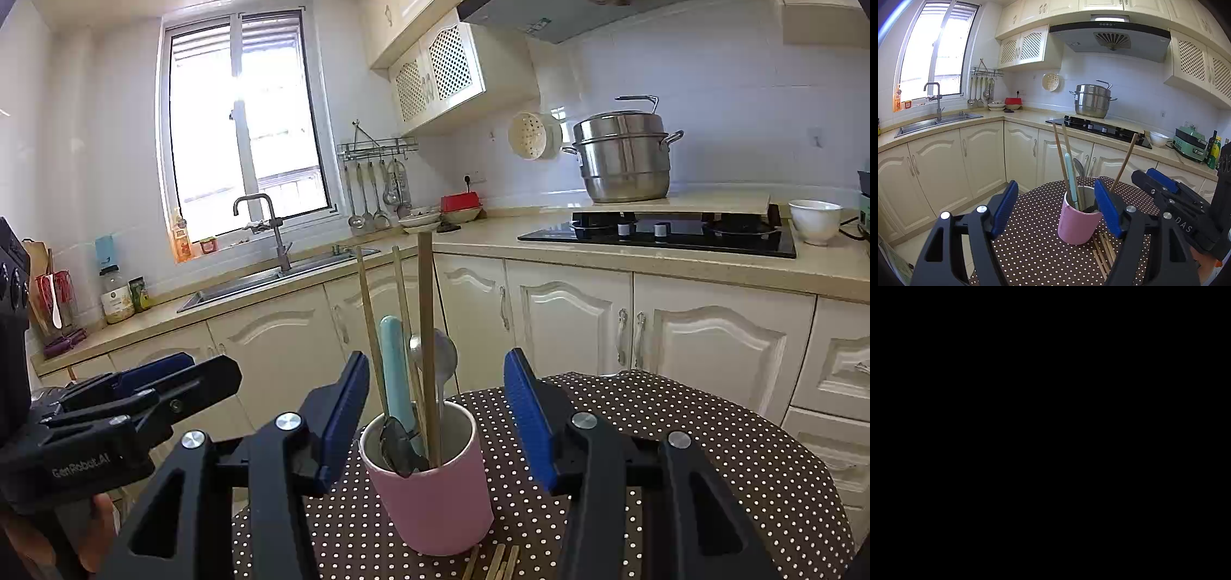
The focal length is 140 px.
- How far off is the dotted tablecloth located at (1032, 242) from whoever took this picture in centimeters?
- About 24.9 centimeters.
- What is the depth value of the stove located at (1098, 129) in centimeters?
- About 90.5 centimeters.
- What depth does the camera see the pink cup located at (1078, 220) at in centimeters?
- About 21.6 centimeters.
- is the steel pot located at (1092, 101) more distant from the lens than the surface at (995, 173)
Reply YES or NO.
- NO.
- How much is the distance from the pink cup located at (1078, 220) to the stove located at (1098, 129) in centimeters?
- About 77.7 centimeters.
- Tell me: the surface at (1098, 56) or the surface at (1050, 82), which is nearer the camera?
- The surface at (1098, 56).
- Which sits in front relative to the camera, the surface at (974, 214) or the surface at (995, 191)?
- The surface at (974, 214).
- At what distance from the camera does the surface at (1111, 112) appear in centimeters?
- About 121.8 centimeters.
